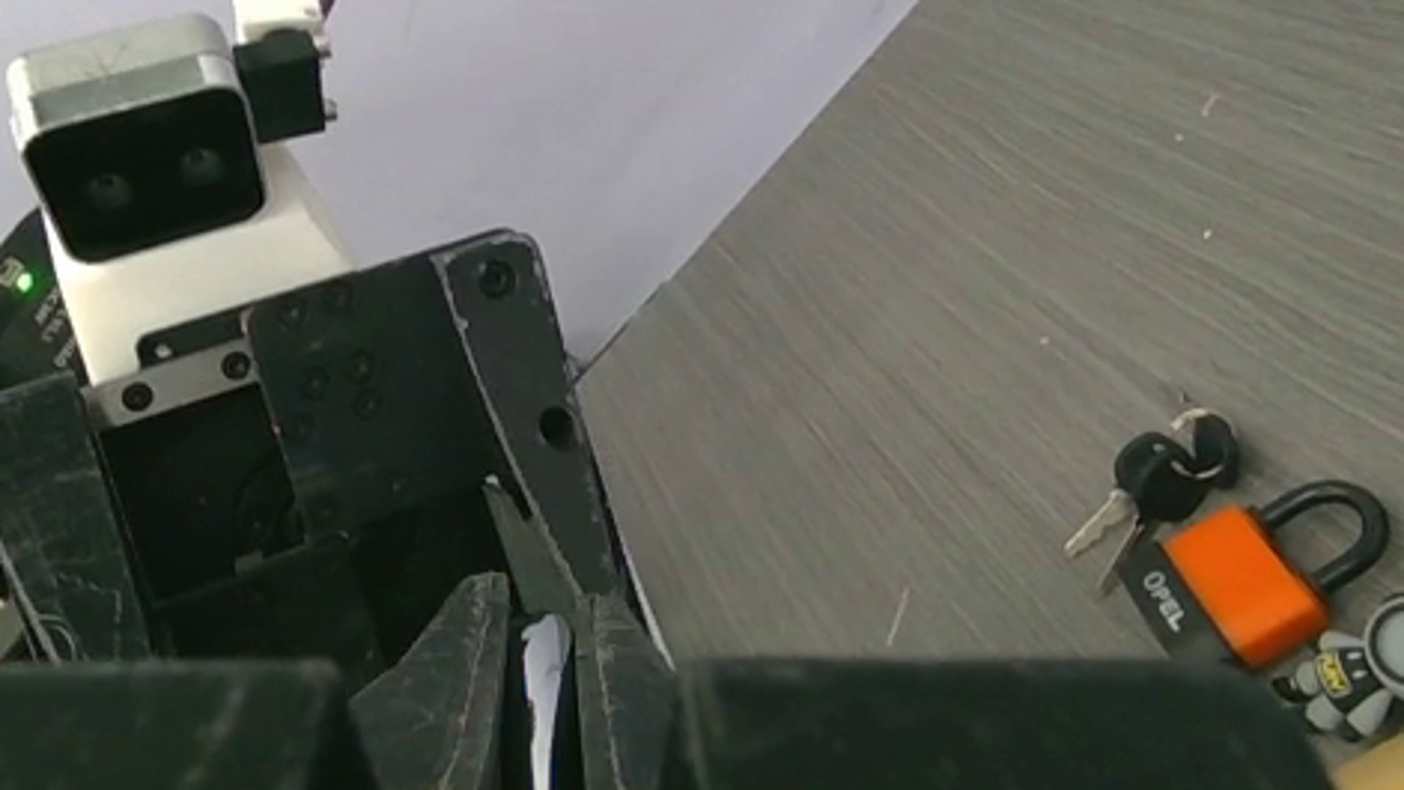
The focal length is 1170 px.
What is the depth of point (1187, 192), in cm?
39.6
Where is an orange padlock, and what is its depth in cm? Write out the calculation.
Location: (1214, 588)
Endpoints: (1152, 628), (1386, 524)
Span in pixels = √((1386 − 1152)² + (628 − 524)²) = 256 px
Real span ≈ 6.5 cm
Distance = focal length × real span / span in pixels = 1170 × 6.5 / 256 = 29.7 cm
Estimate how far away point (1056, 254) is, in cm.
42.6
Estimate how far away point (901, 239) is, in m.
0.489
